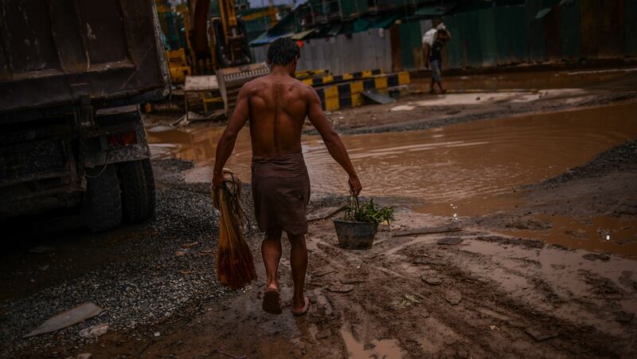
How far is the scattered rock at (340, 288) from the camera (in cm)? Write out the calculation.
Edge pixels: (327, 287), (353, 289)
True size ≈ 19.3 cm
Size in pixels = √((353 - 327)² + (289 - 287)²) = 26 px
Focal length ≈ 580 px
Depth = focal length × true size / size in pixels = 580 × 19.3 / 26 = 430.5 cm
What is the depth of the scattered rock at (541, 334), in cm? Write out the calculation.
Edge pixels: (525, 328), (558, 335)
True size ≈ 19.4 cm
Size in pixels = √((558 - 525)² + (335 - 328)²) = 34 px
Depth = focal length × true size / size in pixels = 580 × 19.4 / 34 = 330.9 cm
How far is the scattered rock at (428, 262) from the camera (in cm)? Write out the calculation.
Edge pixels: (411, 261), (445, 263)
True size ≈ 27.0 cm
Size in pixels = √((445 - 411)² + (263 - 261)²) = 34 px
Depth = focal length × true size / size in pixels = 580 × 27.0 / 34 = 460.6 cm
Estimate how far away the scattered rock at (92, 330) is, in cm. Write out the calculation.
Edge pixels: (79, 334), (109, 328)
True size ≈ 20.9 cm
Size in pixels = √((109 - 79)² + (334 - 328)²) = 31 px
Depth = focal length × true size / size in pixels = 580 × 20.9 / 31 = 391.0 cm
